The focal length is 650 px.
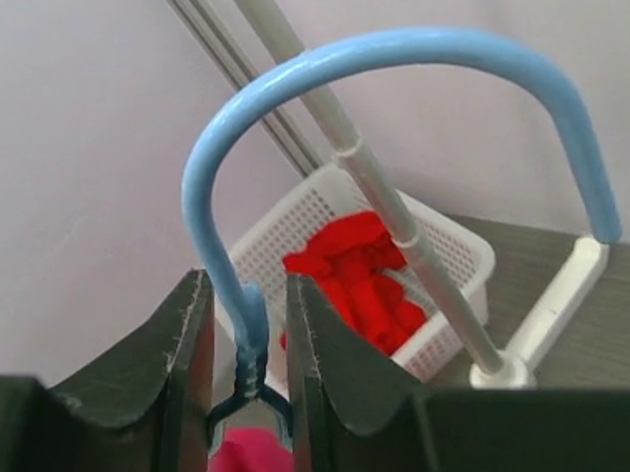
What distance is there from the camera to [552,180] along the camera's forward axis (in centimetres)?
70.8

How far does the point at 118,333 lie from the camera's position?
0.820 metres

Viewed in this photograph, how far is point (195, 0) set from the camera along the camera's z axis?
2.584 ft

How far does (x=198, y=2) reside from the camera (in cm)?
78.9

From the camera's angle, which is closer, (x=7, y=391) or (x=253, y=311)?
(x=7, y=391)

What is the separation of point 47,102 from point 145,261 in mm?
235

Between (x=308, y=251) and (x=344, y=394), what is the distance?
784 millimetres

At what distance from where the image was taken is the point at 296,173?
97.3 cm

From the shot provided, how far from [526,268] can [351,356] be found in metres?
0.706

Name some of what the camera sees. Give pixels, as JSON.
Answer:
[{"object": "light blue hanger", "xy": [394, 45]}]

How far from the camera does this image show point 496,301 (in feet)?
2.466

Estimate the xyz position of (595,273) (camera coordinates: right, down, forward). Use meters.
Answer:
(0.291, 0.038, 0.703)

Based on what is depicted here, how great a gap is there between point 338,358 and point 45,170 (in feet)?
2.327

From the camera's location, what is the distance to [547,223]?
2.532 feet

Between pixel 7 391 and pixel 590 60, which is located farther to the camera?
pixel 590 60

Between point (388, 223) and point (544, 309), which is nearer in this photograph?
point (388, 223)

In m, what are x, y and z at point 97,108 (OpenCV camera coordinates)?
(-0.259, -0.151, 0.751)

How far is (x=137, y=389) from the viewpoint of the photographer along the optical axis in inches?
3.08
